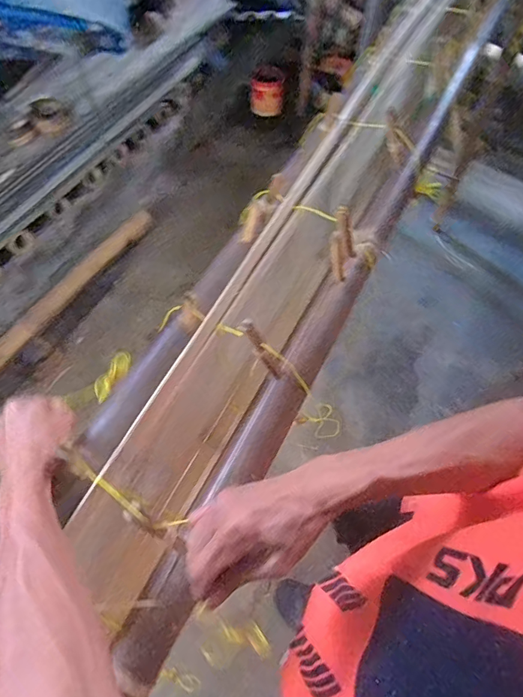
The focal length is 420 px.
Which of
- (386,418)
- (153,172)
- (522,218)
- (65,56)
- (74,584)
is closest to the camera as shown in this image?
(74,584)

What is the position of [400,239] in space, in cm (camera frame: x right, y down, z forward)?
(51.5, -40.3, 154.7)

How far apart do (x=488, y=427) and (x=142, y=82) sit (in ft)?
4.894

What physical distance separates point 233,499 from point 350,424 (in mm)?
1070

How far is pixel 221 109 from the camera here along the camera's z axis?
1.673 m

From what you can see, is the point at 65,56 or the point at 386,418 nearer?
the point at 65,56

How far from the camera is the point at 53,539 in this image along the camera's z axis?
0.300m

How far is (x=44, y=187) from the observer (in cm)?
123.8

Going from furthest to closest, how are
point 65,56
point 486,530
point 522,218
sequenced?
1. point 522,218
2. point 65,56
3. point 486,530

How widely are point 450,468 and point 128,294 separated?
124.4 centimetres

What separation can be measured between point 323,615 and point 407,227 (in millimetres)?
1402

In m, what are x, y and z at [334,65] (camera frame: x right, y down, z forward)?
(0.308, -1.200, 1.773)

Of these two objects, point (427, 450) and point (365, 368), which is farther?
point (365, 368)

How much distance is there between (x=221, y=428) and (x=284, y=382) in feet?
0.899

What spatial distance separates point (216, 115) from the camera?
167.2cm

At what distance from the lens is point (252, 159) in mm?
1844

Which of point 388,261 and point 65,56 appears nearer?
point 65,56

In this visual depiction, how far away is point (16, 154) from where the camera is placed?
44.98 inches

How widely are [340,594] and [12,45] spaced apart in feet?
4.162

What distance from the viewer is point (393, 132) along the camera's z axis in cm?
56.7

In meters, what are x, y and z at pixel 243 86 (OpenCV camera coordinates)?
(-0.072, -1.062, 1.695)

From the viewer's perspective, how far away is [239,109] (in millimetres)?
1736

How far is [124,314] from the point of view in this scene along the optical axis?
1360 millimetres
